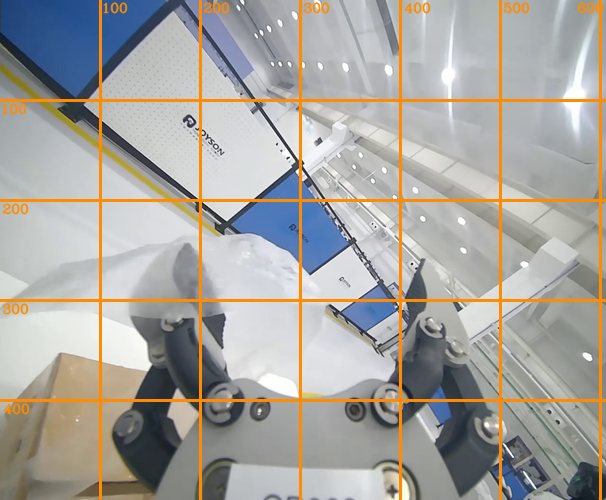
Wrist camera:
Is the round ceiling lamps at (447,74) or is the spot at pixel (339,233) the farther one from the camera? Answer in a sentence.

The round ceiling lamps at (447,74) is farther.

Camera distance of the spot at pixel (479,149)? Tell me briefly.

Approximately 7.43 meters.

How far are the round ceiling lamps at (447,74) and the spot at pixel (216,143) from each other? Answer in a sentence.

I get 8.37 meters.

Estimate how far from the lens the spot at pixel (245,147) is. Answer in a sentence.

I'd say 2.09 meters.

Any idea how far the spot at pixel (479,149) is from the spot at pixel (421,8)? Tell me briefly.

approx 4.67 meters

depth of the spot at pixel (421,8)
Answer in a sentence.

I'd estimate 5.97 meters.

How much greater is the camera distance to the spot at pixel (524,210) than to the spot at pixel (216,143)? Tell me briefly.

4.46 meters more distance.

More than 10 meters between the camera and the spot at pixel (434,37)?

No

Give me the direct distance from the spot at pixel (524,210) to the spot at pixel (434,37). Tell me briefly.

Around 5.89 meters.

